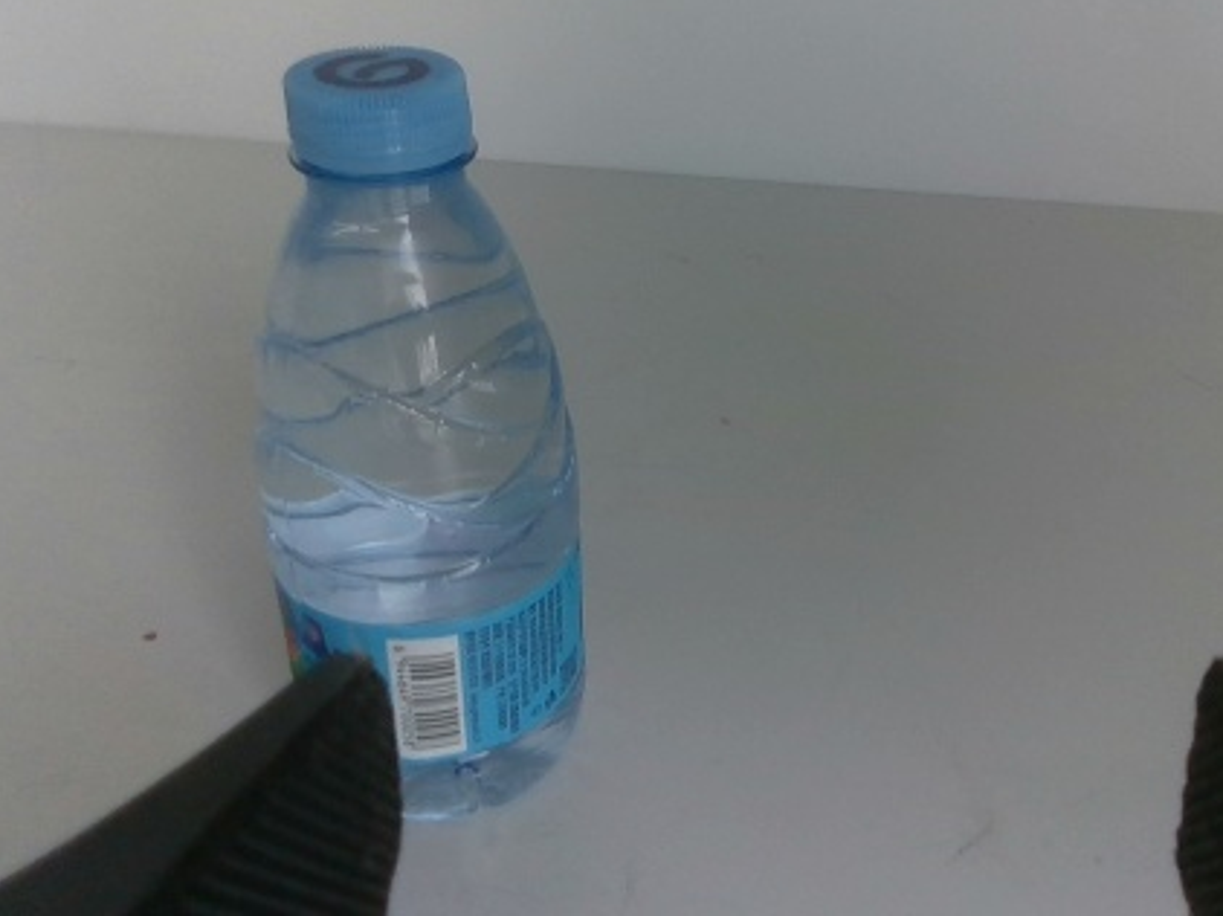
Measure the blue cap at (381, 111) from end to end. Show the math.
Physical size: about 3.0 cm
Edges: (287, 119), (469, 104)
Size in pixels = sqrt((469 - 287)^2 + (119 - 104)^2) = 183 px
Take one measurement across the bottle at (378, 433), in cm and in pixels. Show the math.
Physical size: about 6.0 cm
Edges: (260, 439), (570, 424)
Size in pixels = sqrt((570 - 260)^2 + (439 - 424)^2) = 310 px
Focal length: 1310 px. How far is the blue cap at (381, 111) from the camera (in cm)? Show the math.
Depth = focal length * physical size / size in pixels = 1310 * 3.0 / 183 = 21.5 cm
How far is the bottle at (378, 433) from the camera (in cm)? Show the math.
Depth = focal length * physical size / size in pixels = 1310 * 6.0 / 310 = 25.4 cm
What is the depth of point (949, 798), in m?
0.31
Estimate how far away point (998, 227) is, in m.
0.62
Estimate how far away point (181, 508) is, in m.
0.39
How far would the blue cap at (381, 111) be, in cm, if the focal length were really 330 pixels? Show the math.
Depth = focal length * physical size / size in pixels = 330 * 3.0 / 183 = 5.4 cm
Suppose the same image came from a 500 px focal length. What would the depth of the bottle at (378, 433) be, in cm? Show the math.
Depth = focal length * physical size / size in pixels = 500 * 6.0 / 310 = 9.7 cm
